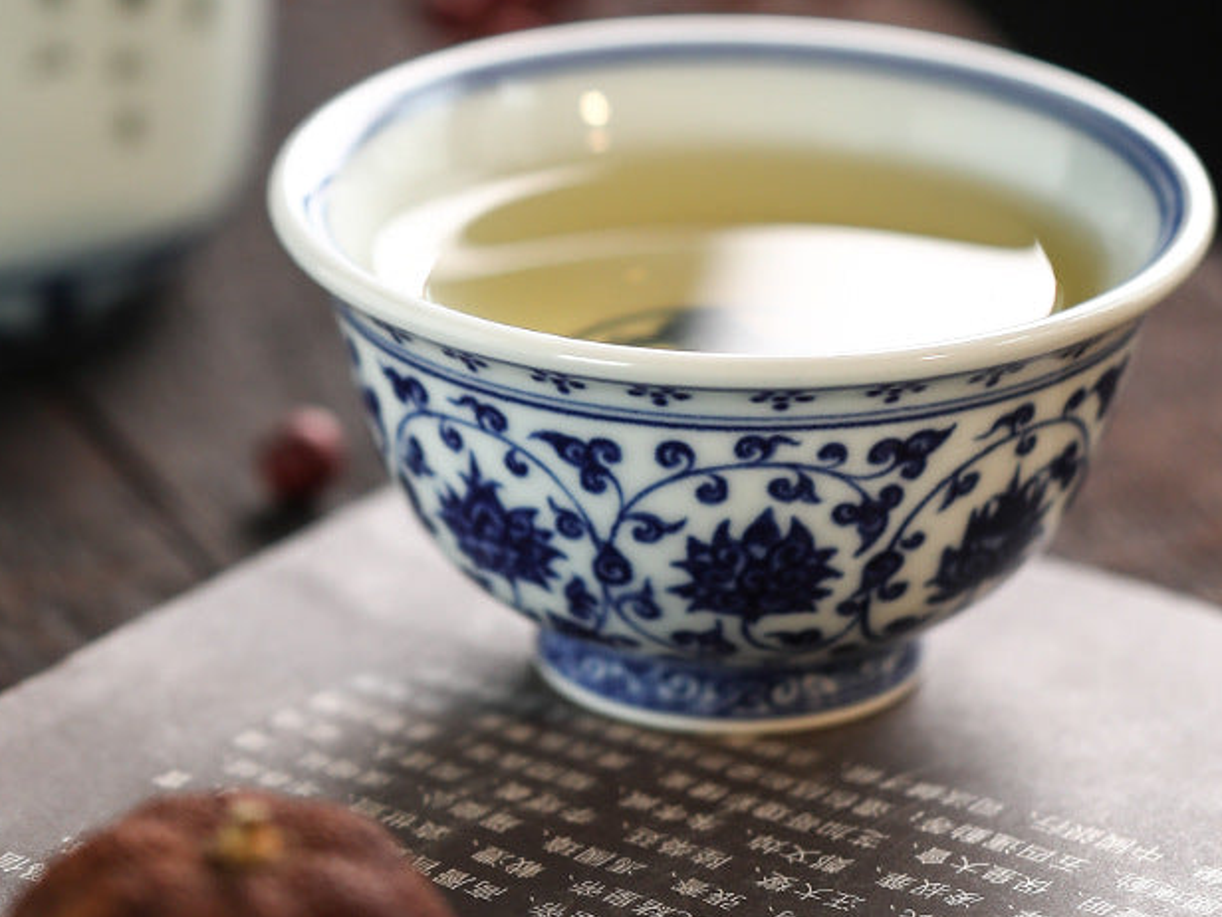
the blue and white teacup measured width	65 mm
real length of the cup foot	31 mm
